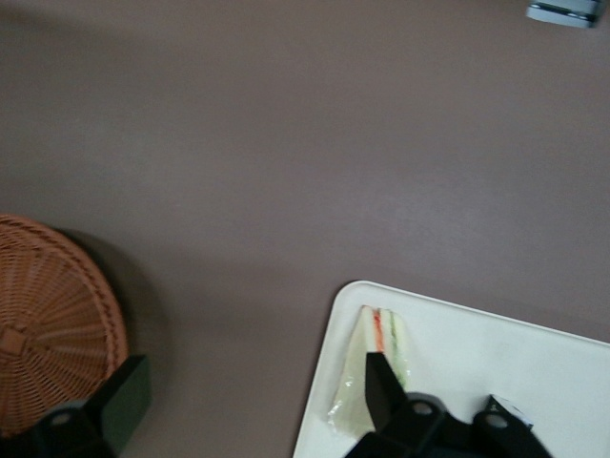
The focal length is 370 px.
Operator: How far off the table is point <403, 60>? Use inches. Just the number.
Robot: 0.0
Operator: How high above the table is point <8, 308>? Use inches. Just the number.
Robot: 0.7
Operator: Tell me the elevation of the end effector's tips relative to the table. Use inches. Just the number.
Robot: 10.6
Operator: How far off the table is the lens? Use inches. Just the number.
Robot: 17.1
